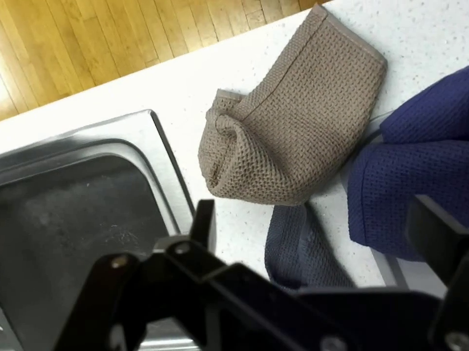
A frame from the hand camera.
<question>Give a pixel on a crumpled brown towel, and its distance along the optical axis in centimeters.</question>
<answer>x=305, y=117, 34.7 cm</answer>
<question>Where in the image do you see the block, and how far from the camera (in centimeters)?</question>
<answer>No block in view, so I can't say.</answer>
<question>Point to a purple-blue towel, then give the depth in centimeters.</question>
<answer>x=461, y=146, 27.1 cm</answer>
